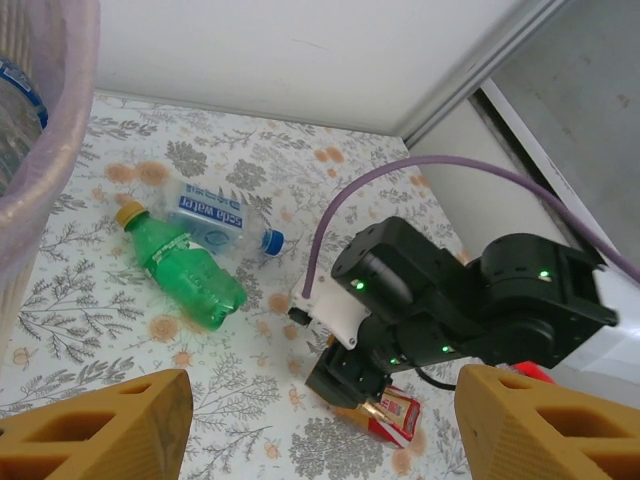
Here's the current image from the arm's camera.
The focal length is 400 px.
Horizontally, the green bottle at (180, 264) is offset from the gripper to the left.
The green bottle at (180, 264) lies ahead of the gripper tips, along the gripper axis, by two hundred seventy-seven millimetres.
